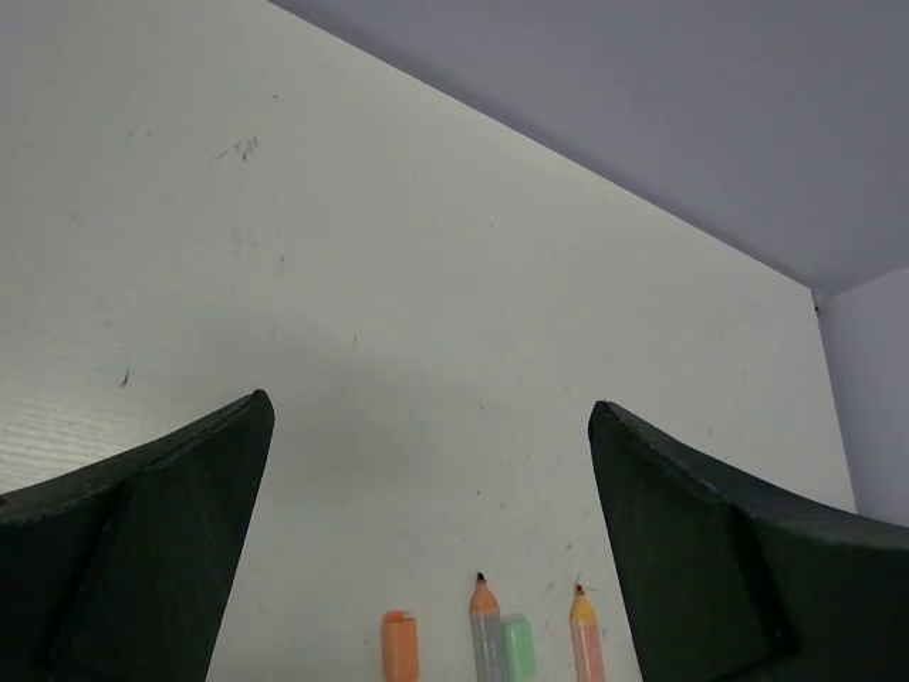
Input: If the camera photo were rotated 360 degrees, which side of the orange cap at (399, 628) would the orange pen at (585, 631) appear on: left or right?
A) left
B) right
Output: B
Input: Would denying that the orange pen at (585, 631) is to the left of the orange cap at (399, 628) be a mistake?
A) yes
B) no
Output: B
